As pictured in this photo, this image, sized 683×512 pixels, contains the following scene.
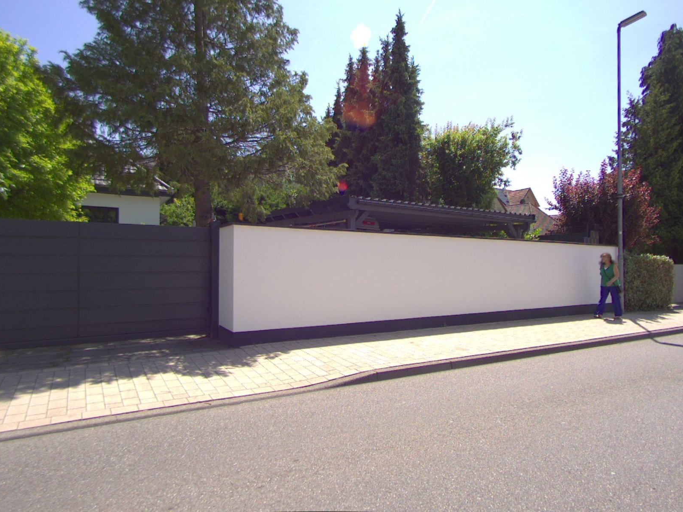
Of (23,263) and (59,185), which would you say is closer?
(23,263)

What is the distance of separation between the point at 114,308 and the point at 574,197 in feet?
44.6

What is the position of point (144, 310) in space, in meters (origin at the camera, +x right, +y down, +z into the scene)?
(-3.14, 0.84, 6.56)

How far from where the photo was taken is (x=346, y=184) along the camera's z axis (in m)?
20.3

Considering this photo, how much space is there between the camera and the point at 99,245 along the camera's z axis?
20.4 feet

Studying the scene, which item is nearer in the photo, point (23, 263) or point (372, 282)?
point (23, 263)

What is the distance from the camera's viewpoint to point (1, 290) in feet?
18.3

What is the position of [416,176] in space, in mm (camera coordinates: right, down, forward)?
(3560, -3642, 20266)

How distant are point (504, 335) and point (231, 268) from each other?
17.0 ft

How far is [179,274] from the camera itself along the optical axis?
687 centimetres

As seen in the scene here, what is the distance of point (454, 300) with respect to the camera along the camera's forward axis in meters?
9.12

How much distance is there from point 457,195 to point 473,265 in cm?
692

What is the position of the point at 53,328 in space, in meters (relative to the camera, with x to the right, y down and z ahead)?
(-4.18, 1.01, 5.93)

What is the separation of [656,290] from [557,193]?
14.1 ft

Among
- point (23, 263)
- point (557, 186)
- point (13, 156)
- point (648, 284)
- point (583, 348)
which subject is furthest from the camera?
point (557, 186)

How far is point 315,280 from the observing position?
285 inches

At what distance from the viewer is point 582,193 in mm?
13558

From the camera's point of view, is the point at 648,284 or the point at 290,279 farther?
the point at 648,284

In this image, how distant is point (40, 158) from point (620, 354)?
46.8 feet

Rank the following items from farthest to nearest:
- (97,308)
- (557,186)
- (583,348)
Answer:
(557,186), (583,348), (97,308)

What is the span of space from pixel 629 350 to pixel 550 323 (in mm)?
1999

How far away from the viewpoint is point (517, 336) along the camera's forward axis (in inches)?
311

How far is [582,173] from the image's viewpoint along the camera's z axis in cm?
1355
